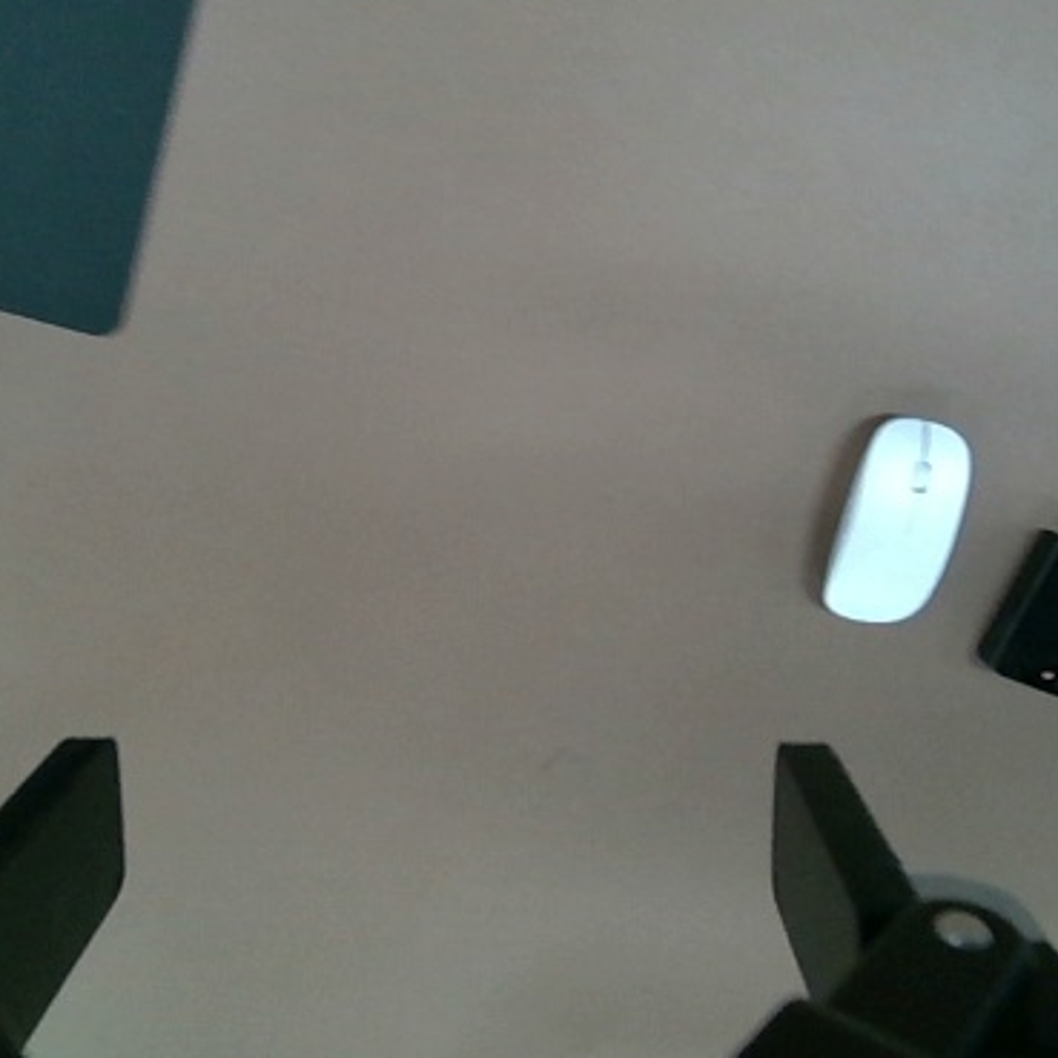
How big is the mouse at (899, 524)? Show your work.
Actual size ≈ 11.0 cm
Edges: (867, 621), (933, 423)
Size in pixels = √((933 - 867)² + (621 - 423)²) = 209 px
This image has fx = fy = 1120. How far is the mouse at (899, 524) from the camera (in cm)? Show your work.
Depth = focal length × actual size / size in pixels = 1120 × 11.0 / 209 = 58.9 cm
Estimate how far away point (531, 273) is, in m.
0.534
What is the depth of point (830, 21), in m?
0.523
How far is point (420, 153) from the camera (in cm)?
51.4
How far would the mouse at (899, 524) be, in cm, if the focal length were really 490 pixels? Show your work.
Depth = focal length × actual size / size in pixels = 490 × 11.0 / 209 = 25.8 cm
